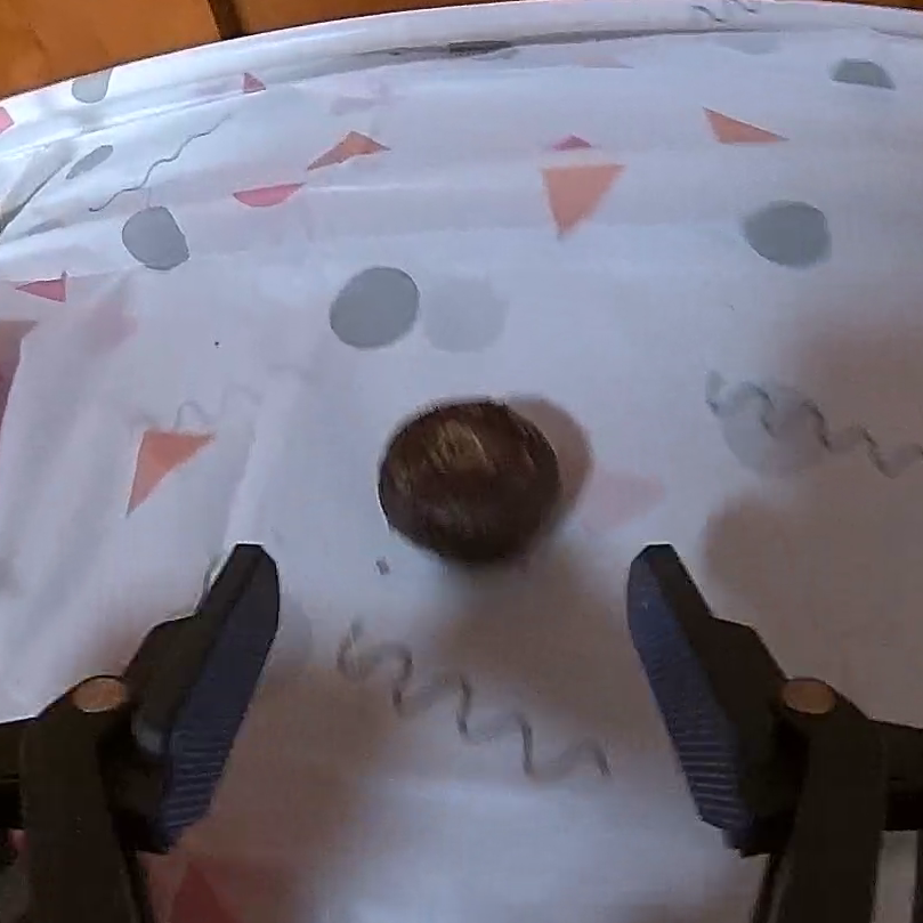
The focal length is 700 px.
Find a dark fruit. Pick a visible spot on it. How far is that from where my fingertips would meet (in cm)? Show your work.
Where the fingertips would meet: at (457, 560), depth ≈ 12.9 cm
Dark fruit: at (469, 479), depth ≈ 16.0 cm
Ahead = object depth − fingertip depth = 16.0 − 12.9 = 3.1 cm
Right of the fingertips ≈ 0.3 cm
Down from the fingertips ≈ -1.1 cm
Distance = √(ahead² + right² + down²) = √(3.1² + 0.3² + (-1.1)²) = 3.3 cm
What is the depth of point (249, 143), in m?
0.30
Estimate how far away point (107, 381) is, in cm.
22.5
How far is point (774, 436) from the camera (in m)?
0.17
